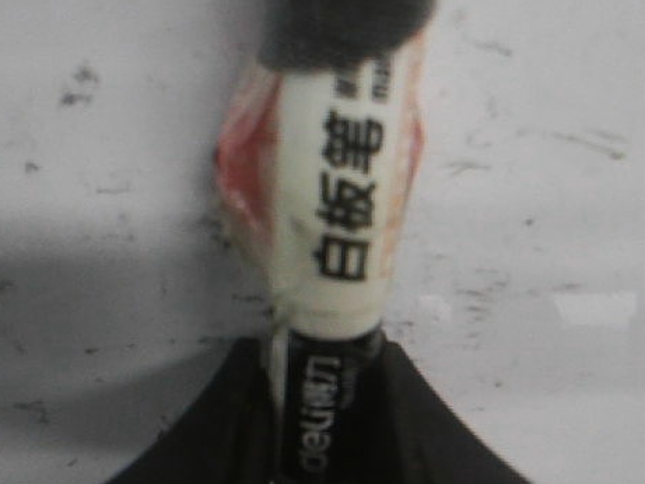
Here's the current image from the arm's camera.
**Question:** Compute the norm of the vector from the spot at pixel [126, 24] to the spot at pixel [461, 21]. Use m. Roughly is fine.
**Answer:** 0.05

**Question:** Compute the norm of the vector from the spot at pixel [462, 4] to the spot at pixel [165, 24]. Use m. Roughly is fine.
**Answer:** 0.04

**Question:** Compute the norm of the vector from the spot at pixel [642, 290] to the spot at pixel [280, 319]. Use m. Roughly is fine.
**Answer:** 0.06

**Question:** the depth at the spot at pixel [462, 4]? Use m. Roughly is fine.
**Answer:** 0.09

